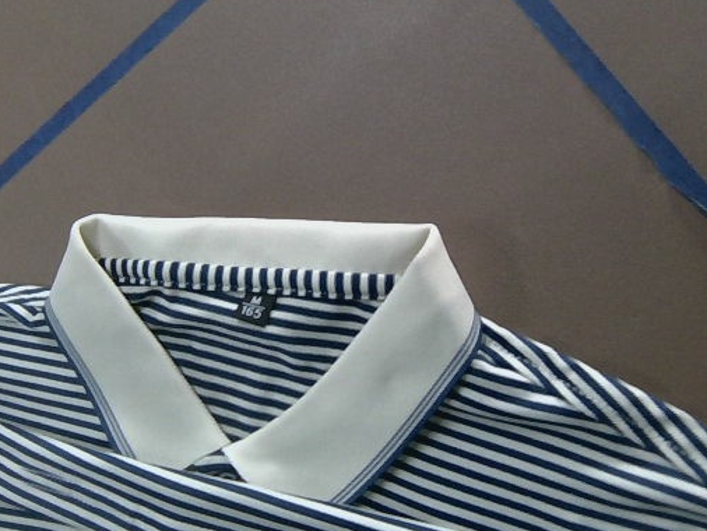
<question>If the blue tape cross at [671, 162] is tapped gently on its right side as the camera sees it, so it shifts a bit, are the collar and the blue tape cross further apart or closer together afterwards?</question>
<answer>Closer together.</answer>
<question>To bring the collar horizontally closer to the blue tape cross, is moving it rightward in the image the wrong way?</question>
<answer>No.</answer>
